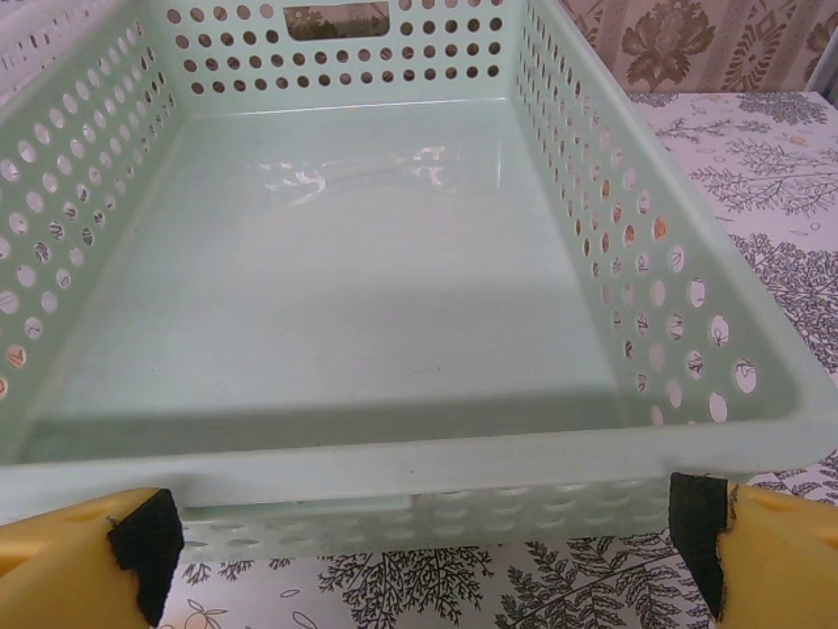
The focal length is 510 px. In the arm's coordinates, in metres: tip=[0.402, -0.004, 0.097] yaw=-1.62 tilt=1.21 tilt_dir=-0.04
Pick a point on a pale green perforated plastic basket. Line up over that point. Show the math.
Pale green perforated plastic basket: at (388, 291)
Spot straight below the gripper: (436, 625)
Offset right in the image ~ -0.018 m
Offset up in the image ~ 0.138 m
Image right, in the arm's axes = (cos(yaw), sin(yaw)) = (cos(-1.62), sin(-1.62)) = (-0.049, -0.999)
Image up, in the arm's axes = (-sin(yaw), cos(yaw)) = (0.999, -0.049)
Move = offset right * image right + offset up * image up = -0.018 * (-0.049, -0.999) + 0.138 * (0.999, -0.049) = (0.139, 0.011) m
Goal = tip + move = (0.402, -0.004) + (0.139, 0.011) = (0.541, 0.007) m
Length of the move = sqrt(0.139**2 + 0.011**2) = 0.139 m
Lined up to begin with (within 0.02 m)? 0.139 >= 0.02, so no
